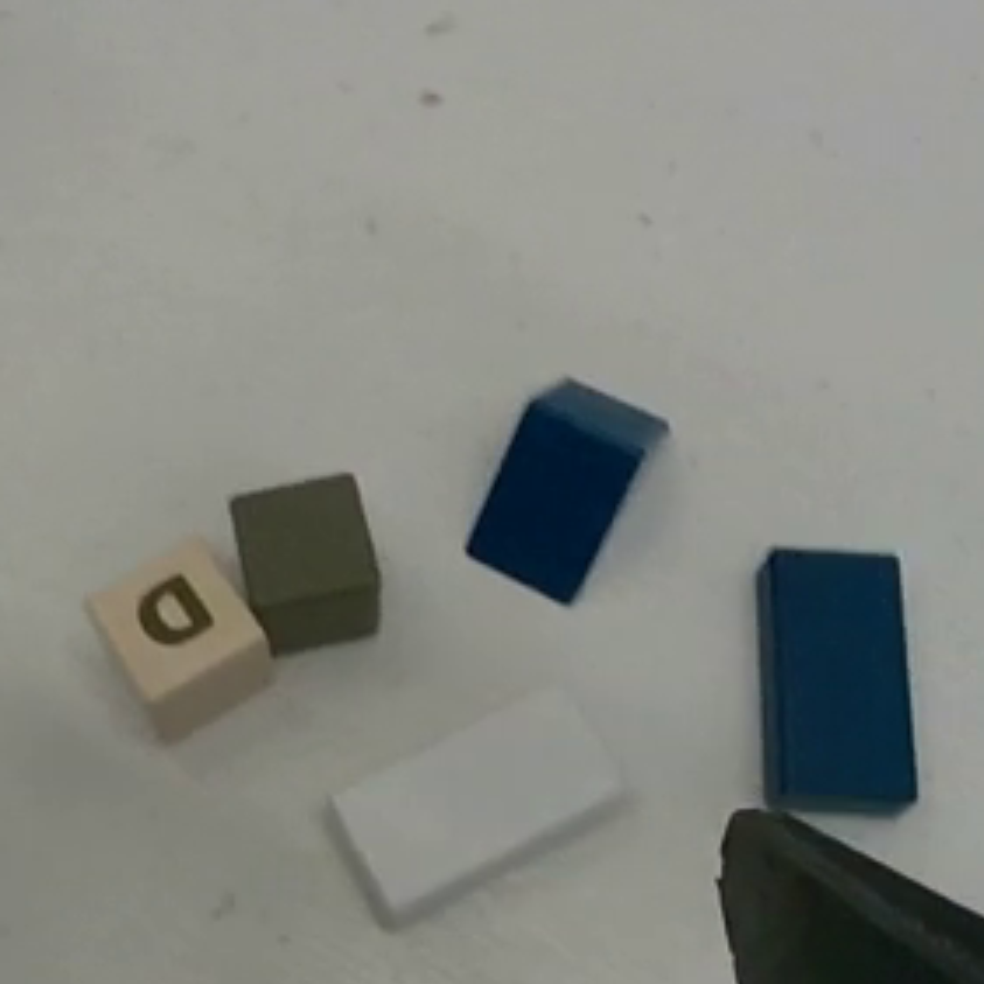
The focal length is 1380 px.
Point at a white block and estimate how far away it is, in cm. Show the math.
Position in the image: (520, 782)
Opposite edges: (356, 867), (600, 745)
Span in the image = sqrt((600 - 356)**2 + (867 - 745)**2) = 273 px
True span ~ 5.9 cm
Depth = focal length * true span / span in the image = 1380 * 5.9 / 273 = 29.8 cm
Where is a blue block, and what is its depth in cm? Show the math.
Position in the image: (579, 442)
Opposite edges: (516, 579), (607, 397)
Span in the image = sqrt((607 - 516)**2 + (579 - 397)**2) = 203 px
True span ~ 4.8 cm
Depth = focal length * true span / span in the image = 1380 * 4.8 / 203 = 32.6 cm
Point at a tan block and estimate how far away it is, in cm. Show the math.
Position in the image: (176, 625)
Opposite edges: (144, 569), (225, 708)
Span in the image = sqrt((225 - 144)**2 + (708 - 569)**2) = 161 px
True span ~ 3.5 cm
Depth = focal length * true span / span in the image = 1380 * 3.5 / 161 = 30.0 cm
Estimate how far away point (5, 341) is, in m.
0.355
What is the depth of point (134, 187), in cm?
37.3
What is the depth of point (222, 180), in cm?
37.3
